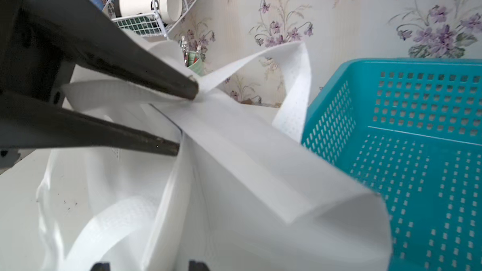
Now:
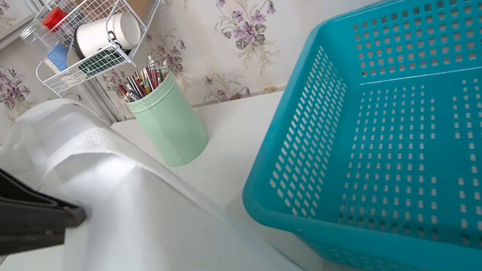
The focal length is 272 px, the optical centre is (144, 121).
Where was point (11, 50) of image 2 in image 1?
out of view
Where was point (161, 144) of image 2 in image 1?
hidden
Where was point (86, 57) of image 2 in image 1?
[123, 16]
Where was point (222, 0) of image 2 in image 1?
[265, 6]
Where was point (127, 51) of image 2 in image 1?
[165, 24]
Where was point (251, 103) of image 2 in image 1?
[262, 112]
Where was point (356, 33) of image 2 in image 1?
[381, 80]
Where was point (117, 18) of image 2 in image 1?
out of view
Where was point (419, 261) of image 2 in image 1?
out of view
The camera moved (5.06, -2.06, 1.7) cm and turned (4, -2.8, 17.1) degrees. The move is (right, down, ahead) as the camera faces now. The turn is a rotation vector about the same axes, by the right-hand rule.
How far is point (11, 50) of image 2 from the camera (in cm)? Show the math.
Match in image 1: out of view, so can't triangulate
Depth ≈ 77.5 cm
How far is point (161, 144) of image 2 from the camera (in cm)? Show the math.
Match in image 1: hidden, so can't triangulate
Depth ≈ 52.3 cm
